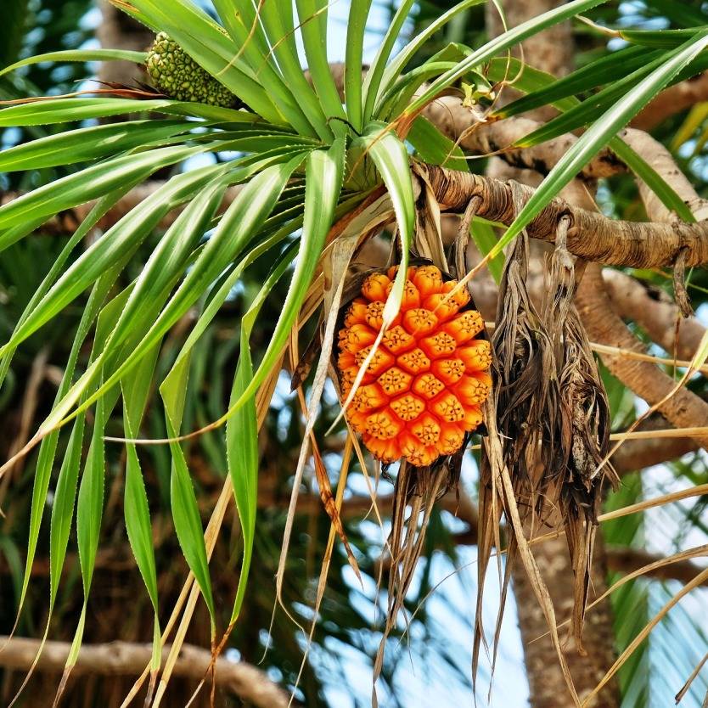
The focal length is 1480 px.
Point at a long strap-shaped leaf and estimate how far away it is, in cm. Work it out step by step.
Location: (246, 435)
Edge pixels: (231, 623), (289, 249)
Span in the image = sqrt((289 - 231)**2 + (623 - 249)**2) = 378 px
Real span ~ 35.5 cm
Depth = focal length * real span / span in the image = 1480 * 35.5 / 378 = 139.0 cm
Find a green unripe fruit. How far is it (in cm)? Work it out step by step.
Location: (184, 75)
Edge pixels: (148, 51), (234, 107)
Span in the image = sqrt((234 - 148)**2 + (107 - 51)**2) = 103 px
Real span ~ 10.8 cm
Depth = focal length * real span / span in the image = 1480 * 10.8 / 103 = 155.2 cm
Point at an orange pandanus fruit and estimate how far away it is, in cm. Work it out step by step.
Location: (414, 368)
Edge pixels: (413, 267), (418, 466)
Span in the image = sqrt((418 - 413)**2 + (466 - 267)**2) = 199 px
Real span ~ 18.5 cm
Depth = focal length * real span / span in the image = 1480 * 18.5 / 199 = 137.6 cm
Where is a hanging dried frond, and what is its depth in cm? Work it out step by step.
Location: (544, 429)
Edge pixels: (520, 199), (571, 691)
Span in the image = sqrt((571 - 520)**2 + (691 - 199)**2) = 495 px
Real span ~ 49.0 cm
Depth = focal length * real span / span in the image = 1480 * 49.0 / 495 = 146.5 cm
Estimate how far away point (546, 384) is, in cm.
143.4
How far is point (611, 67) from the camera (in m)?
1.49
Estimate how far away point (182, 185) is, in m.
1.39
